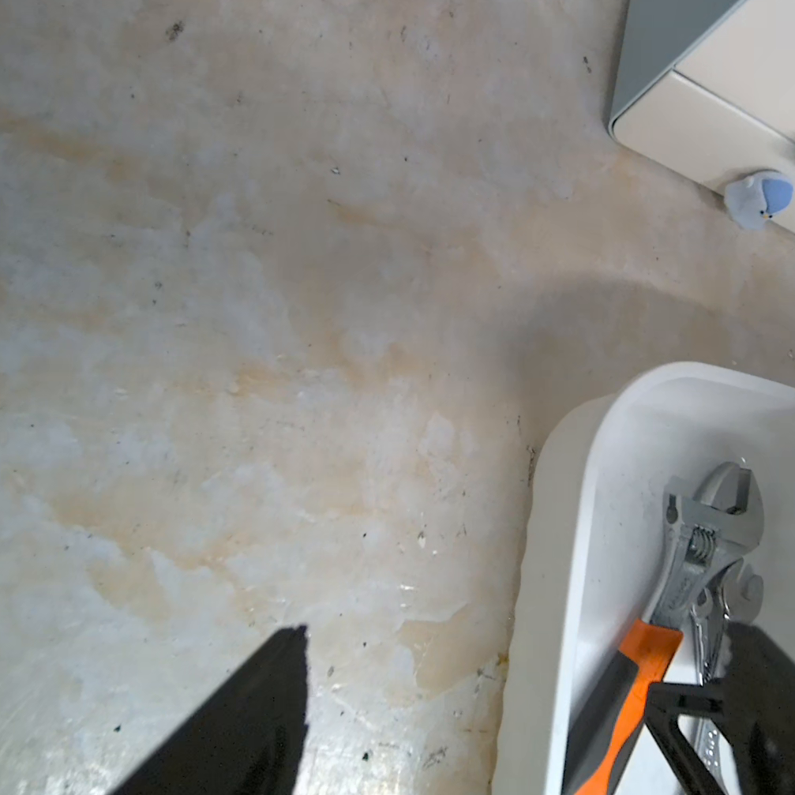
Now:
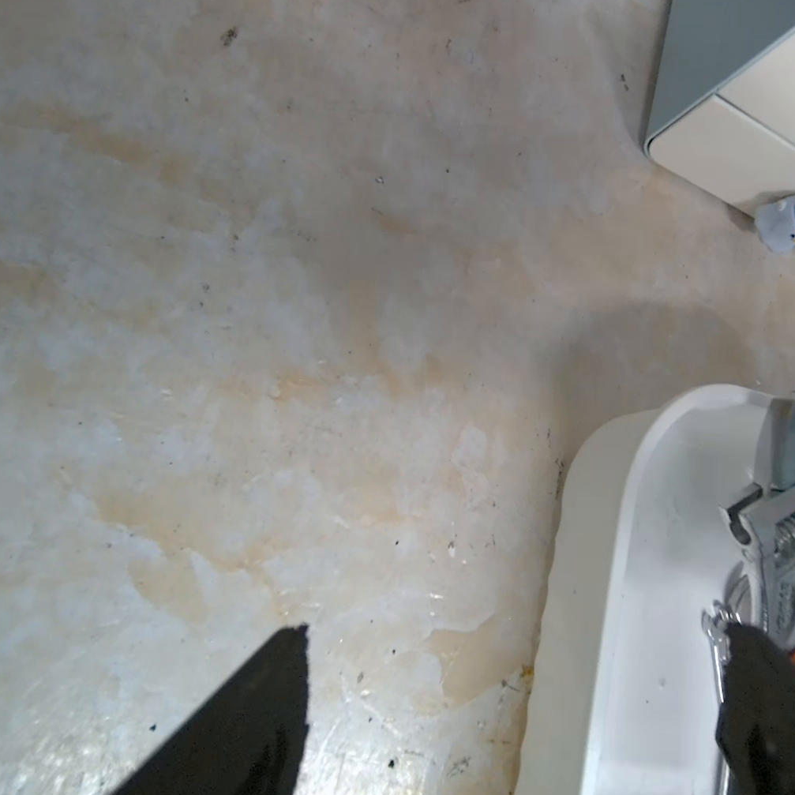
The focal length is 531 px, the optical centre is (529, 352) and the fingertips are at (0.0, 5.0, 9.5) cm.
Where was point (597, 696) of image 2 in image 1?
[563, 682]
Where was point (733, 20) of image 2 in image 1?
out of view
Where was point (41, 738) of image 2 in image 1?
[2, 743]
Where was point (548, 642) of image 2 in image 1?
[521, 629]
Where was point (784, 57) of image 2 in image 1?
[736, 28]
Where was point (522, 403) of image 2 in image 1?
[489, 391]
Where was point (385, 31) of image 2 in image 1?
[337, 21]
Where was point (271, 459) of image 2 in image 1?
[231, 455]
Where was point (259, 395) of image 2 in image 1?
[217, 391]
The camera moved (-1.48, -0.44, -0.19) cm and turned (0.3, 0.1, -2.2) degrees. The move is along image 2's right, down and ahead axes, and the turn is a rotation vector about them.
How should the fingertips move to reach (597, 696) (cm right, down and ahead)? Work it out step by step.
In image 1: (563, 682)
Lens distortion: small
Corrected for the turn = (563, 682) rotated by (-0.3, -0.1, 2.2) degrees = (549, 687)
Disparity in x = 549 - 597 = -48 px
Pixels from centre = 549 - 529 = 20 px
Depth = (focal length * move right - pixels from centre * move ahead) / disparity = (531 * (-1.48) - 20 * (-0.19)) / (-48) = (-785.88 - (-3.8)) / (-48) = -782.08 / (-48) = 16.3 cm
Right of the camera ≈ 2.1 cm
Down from the camera ≈ 9.9 cm
Offset = (right, down, depth) - fingertips = (2.1, 9.9, 16.3) - (0.0, 5.0, 9.5) = (2.1, 4.9, 6.8) cm
Between the fingers? no
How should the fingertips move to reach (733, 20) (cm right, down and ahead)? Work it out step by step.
In image 1: out of view, so can't triangulate
Estimated depth ≈ 22.4 cm
Right of the camera ≈ 8.7 cm
Down from the camera ≈ -13.2 cm
Offset = (right, down, depth) - fingertips = (8.7, -13.2, 22.4) - (0.0, 5.0, 9.5) = (8.7, -18.2, 12.9) cm
Between the fingers? no
